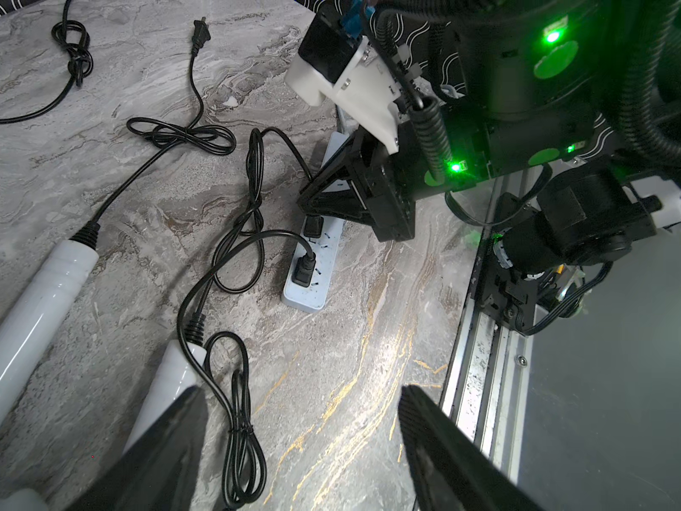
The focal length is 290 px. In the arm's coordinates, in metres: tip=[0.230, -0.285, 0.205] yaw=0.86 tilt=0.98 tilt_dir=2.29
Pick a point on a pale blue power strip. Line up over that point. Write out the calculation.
Pale blue power strip: pixel (307, 299)
Going straight down, the gripper lands at: (261, 404)
Offset right in the picture ≈ 0.036 m
Offset up in the picture ≈ 0.088 m
Picture right, in the arm's axes = (cos(yaw), sin(yaw)) = (cos(0.86), sin(0.86)) = (0.652, 0.758)
Picture up, in the arm's axes = (-sin(yaw), cos(yaw)) = (-0.758, 0.652)
Move = offset right × picture right + offset up × picture up = 0.036 × (0.652, 0.758) + 0.088 × (-0.758, 0.652) = (-0.043, 0.085) m
Target = tip + move = (0.230, -0.285) + (-0.043, 0.085) = (0.187, -0.200) m
Distance to move = √((-0.043)² + 0.085²) = 0.095 m
Lined up before the move (within 0.02 m)? 0.095 ≥ 0.02, so no
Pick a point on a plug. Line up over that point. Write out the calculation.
Plug: pixel (304, 268)
Going straight down, the gripper lands at: (261, 404)
Offset right in the picture ≈ 0.033 m
Offset up in the picture ≈ 0.115 m
Picture right, in the arm's axes = (cos(yaw), sin(yaw)) = (cos(0.86), sin(0.86)) = (0.652, 0.758)
Picture up, in the arm's axes = (-sin(yaw), cos(yaw)) = (-0.758, 0.652)
Move = offset right × picture right + offset up × picture up = 0.033 × (0.652, 0.758) + 0.115 × (-0.758, 0.652) = (-0.066, 0.100) m
Target = tip + move = (0.230, -0.285) + (-0.066, 0.100) = (0.164, -0.185) m
Distance to move = √((-0.066)² + 0.100²) = 0.120 m
Lined up before the move (within 0.02 m)? 0.120 ≥ 0.02, so no
